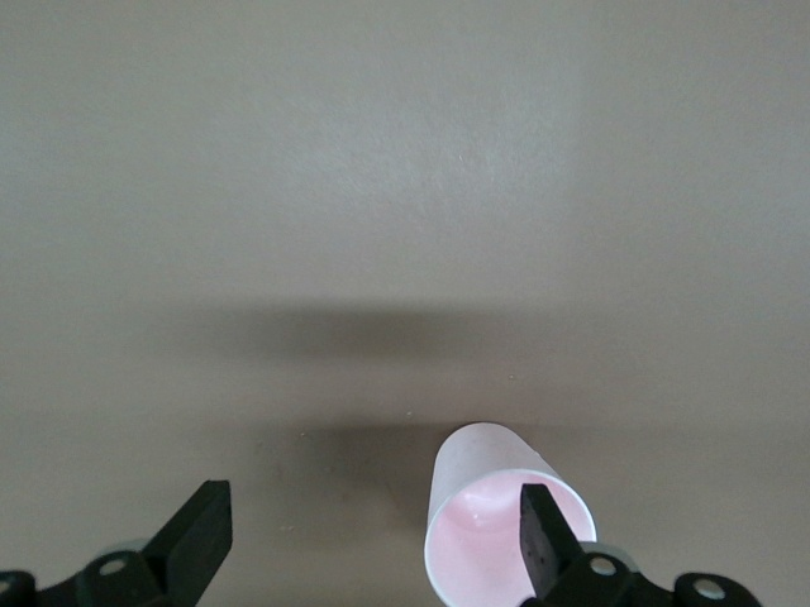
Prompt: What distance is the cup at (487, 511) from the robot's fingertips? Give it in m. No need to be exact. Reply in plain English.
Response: The Euclidean distance from the gripper fingertips to the cup at (487, 511) is 0.15 m.

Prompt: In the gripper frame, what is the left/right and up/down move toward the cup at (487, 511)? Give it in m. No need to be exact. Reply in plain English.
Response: The in-plane displacement from the gripper axis to the cup at (487, 511) amounts to 0.06 m right and 0.07 m down.

